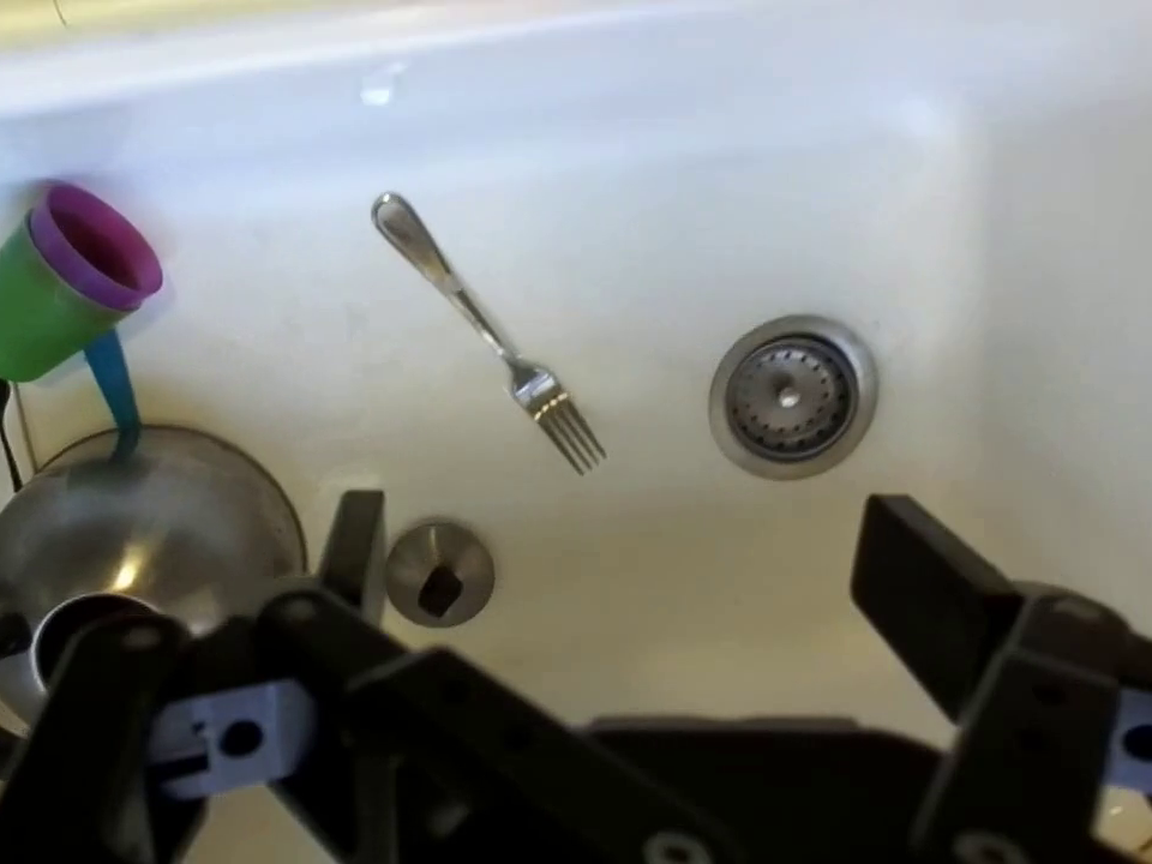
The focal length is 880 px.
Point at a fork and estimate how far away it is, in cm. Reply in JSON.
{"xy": [545, 400], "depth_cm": 56.9}
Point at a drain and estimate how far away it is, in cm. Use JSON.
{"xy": [796, 382], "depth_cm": 57.7}
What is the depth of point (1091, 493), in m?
0.500
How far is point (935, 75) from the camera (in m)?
0.522
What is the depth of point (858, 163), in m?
0.538
